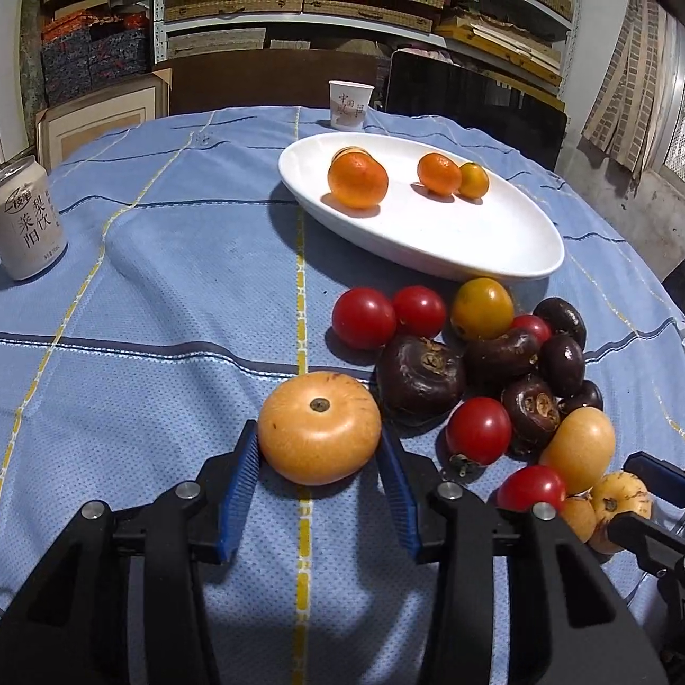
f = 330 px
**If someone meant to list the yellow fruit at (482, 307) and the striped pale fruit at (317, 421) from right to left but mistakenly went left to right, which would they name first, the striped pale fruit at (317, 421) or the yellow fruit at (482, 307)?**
The striped pale fruit

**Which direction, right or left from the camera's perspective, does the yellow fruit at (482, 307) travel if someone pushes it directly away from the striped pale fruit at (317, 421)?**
Right

